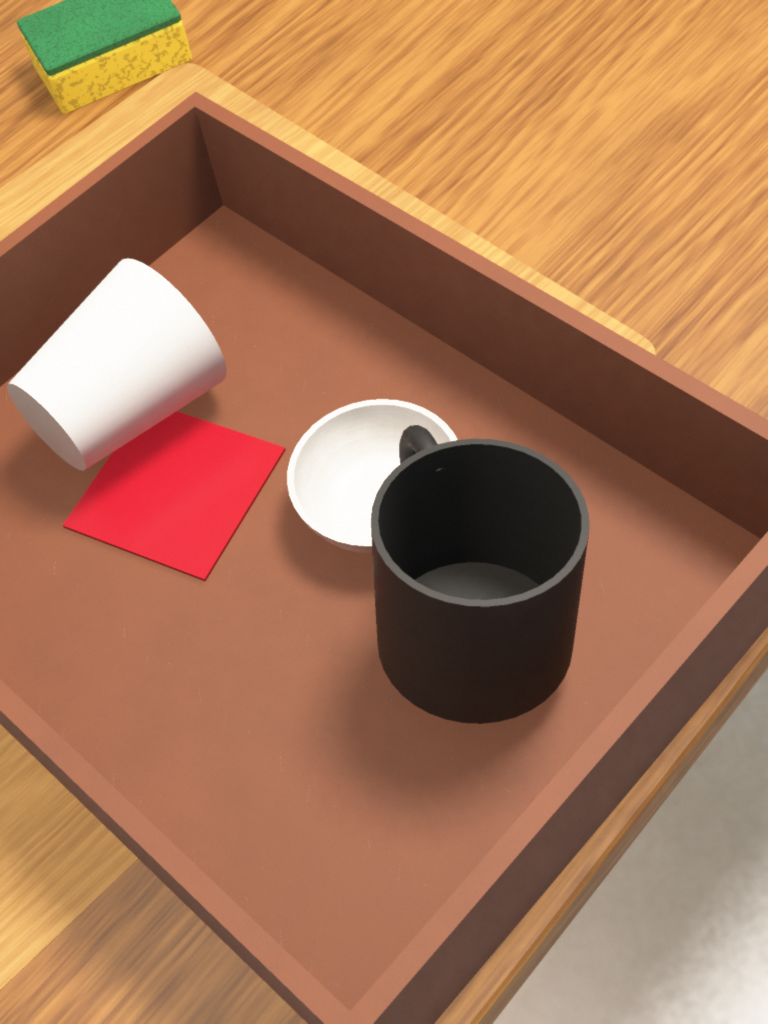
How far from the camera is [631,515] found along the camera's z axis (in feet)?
2.09

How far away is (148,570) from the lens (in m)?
0.65

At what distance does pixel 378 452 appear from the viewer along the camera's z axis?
665 millimetres

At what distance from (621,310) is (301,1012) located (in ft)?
1.28

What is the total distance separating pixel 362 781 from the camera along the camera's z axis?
0.58 metres

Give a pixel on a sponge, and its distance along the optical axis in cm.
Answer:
[102,46], 82.4 cm

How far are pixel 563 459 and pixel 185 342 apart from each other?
0.627ft

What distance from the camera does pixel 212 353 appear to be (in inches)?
25.98

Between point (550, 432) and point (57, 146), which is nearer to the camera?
point (550, 432)

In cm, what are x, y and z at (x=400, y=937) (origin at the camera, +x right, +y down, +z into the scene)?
(0.7, 17.0, 54.2)

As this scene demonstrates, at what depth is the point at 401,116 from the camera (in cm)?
81.1

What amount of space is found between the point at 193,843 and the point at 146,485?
18.9 cm

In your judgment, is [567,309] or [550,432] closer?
[567,309]

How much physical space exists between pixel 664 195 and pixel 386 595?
1.120 ft

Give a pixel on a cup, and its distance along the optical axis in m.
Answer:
(117,366), 0.639 m

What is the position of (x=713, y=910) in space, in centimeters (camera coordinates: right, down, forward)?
(32.7, 39.5, 134.2)

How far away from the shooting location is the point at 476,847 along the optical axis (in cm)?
55.8

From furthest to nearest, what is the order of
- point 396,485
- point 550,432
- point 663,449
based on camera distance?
point 550,432
point 663,449
point 396,485

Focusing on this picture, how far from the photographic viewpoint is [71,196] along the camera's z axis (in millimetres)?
695
